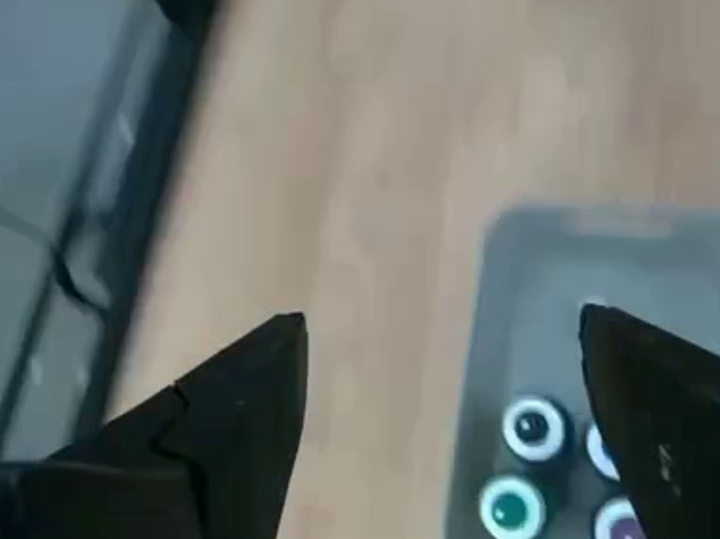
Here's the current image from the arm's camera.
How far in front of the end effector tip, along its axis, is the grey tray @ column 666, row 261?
241 mm
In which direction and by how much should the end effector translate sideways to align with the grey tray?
Right 160 mm
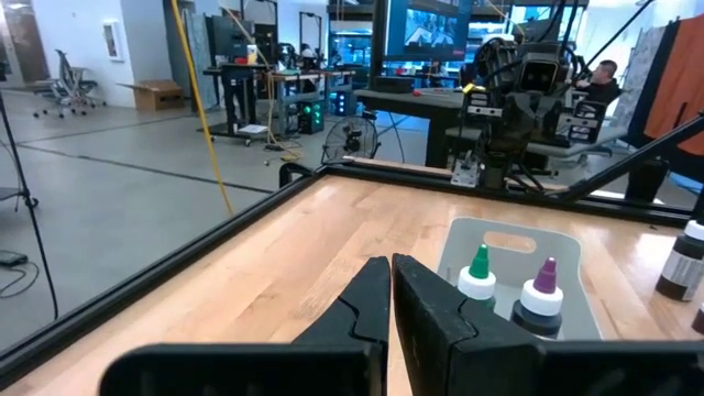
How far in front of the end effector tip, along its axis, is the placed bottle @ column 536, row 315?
126 mm
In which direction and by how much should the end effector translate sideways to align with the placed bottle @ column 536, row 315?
Right 126 mm
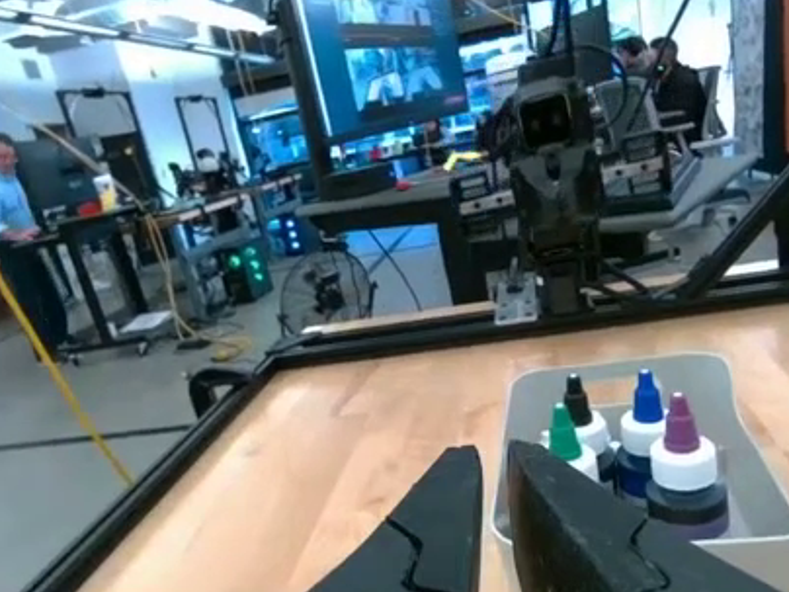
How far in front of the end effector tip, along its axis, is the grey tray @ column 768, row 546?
109 mm
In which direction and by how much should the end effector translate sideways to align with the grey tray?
Right 123 mm
